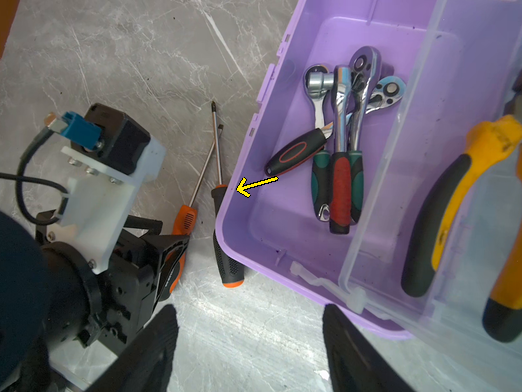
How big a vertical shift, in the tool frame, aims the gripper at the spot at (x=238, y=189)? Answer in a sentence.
Measured in the wrist cam image, the spot at (x=238, y=189)'s vertical distance from the end effector's aim line is 3mm up.
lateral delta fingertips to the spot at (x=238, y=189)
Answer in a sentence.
The side offset from the fingertips to the spot at (x=238, y=189) works out to 7mm to the left.
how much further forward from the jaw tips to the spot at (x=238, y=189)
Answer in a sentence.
Moving straight along its axis, the tool tip reaches the level of the spot at (x=238, y=189) after 107mm.
